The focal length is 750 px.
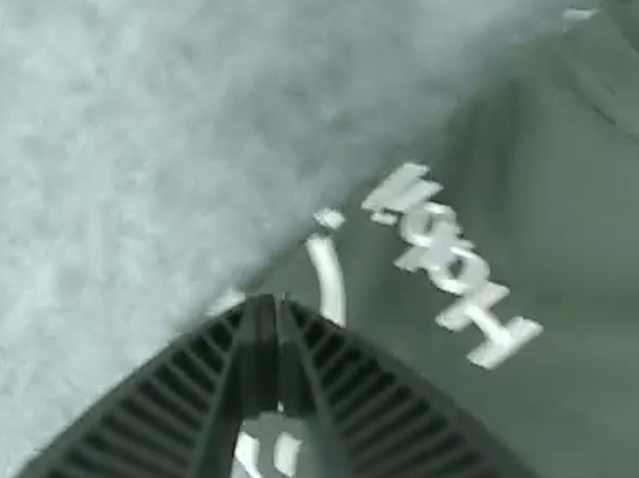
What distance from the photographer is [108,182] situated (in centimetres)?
24.6

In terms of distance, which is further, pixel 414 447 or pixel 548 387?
pixel 548 387

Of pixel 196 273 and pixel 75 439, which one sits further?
pixel 196 273

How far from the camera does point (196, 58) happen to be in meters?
0.242

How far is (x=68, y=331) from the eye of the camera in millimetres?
246

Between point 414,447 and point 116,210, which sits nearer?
point 414,447

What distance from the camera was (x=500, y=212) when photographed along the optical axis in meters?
0.220

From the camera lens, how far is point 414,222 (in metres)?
0.224

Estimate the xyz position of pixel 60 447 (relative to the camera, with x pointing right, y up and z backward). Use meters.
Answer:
(-0.032, -0.025, -0.093)

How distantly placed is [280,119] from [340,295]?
0.192 feet

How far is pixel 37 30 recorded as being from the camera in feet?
0.834

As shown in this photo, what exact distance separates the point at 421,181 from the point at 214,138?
0.068m

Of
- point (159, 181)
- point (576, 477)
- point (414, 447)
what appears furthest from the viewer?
point (159, 181)

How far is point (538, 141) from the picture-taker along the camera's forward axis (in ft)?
0.720

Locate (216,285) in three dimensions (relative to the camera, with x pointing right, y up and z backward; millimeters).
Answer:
(-33, -14, -236)

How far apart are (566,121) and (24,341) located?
18.5 centimetres

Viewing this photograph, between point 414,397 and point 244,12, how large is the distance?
170 mm

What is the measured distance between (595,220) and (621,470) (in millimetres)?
69

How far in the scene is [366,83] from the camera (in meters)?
0.230

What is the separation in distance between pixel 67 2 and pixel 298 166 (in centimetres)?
10.1

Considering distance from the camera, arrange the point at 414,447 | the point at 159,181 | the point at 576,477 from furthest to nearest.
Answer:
the point at 159,181 → the point at 576,477 → the point at 414,447

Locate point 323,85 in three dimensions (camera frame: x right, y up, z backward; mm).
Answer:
(1, 49, -233)

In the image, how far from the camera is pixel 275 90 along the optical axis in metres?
0.236
